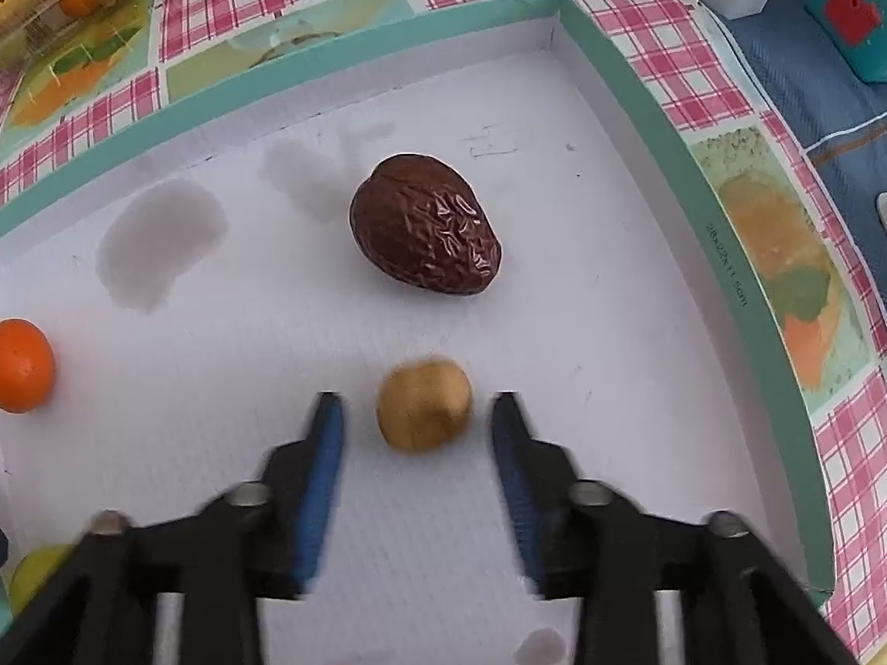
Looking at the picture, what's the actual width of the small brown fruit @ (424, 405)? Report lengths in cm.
~2.6 centimeters.

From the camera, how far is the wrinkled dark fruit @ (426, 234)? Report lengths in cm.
~12.4 centimeters.

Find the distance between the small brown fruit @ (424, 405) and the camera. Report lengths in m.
~0.119 meters.

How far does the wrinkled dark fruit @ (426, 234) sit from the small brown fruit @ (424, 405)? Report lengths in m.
~0.045 meters.

